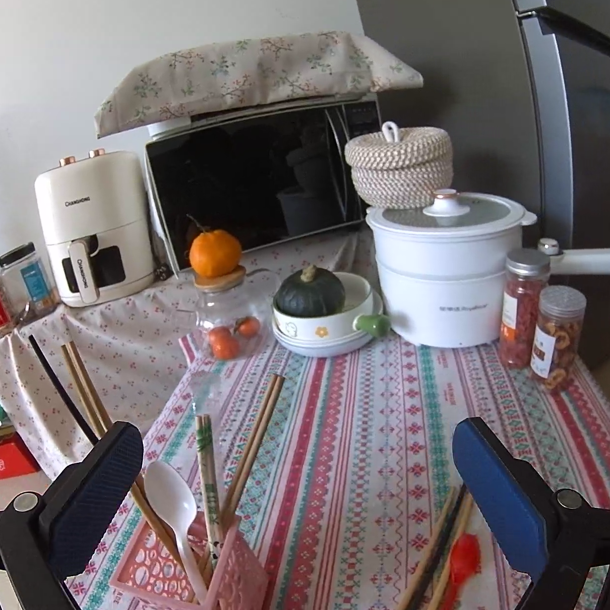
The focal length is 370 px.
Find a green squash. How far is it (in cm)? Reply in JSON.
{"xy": [324, 309], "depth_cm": 52.2}
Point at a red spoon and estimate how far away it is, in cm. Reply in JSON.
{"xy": [459, 561], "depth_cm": 22.3}
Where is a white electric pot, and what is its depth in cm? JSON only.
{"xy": [442, 270], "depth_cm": 43.4}
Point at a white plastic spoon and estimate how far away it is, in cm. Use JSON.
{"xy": [172, 497], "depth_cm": 21.6}
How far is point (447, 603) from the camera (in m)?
0.198
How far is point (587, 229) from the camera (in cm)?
52.7
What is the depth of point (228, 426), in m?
0.442
